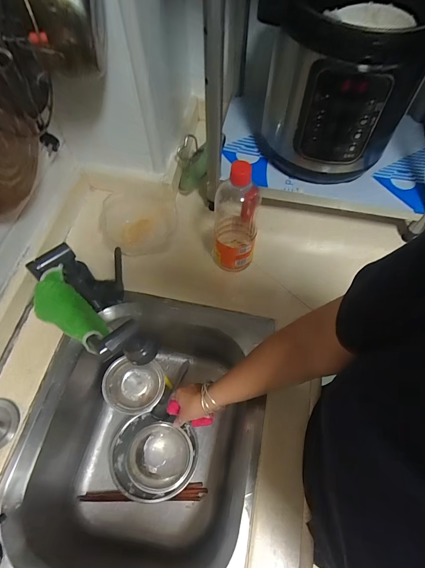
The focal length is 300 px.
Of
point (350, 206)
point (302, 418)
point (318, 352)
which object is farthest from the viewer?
point (350, 206)

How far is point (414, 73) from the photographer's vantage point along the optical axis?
1.784ft

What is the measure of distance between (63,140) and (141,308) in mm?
435

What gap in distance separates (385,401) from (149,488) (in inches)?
18.83

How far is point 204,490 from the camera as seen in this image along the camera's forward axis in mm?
581

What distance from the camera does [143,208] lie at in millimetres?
780

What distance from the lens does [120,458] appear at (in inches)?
23.32

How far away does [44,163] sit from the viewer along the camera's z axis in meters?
0.68

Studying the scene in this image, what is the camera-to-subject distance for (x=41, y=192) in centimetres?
69.2

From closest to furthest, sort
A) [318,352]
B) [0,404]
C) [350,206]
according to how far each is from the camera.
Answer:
[318,352] → [0,404] → [350,206]

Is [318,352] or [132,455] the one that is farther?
[132,455]

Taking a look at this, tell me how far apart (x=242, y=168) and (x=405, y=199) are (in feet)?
1.34

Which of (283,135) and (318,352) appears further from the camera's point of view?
(283,135)

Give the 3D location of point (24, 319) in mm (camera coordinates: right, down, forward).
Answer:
(-368, 78, 603)

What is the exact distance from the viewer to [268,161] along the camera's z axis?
2.374 ft

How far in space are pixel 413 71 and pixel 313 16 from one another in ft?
0.63

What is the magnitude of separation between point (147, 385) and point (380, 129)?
0.71 metres

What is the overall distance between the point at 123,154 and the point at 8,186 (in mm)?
293

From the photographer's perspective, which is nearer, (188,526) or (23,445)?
(23,445)

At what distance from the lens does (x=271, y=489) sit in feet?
1.39

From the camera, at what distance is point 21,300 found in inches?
23.78

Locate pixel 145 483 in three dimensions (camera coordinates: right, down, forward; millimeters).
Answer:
(-130, 392, 531)

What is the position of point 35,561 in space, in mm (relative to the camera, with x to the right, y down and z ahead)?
(-256, 402, 382)
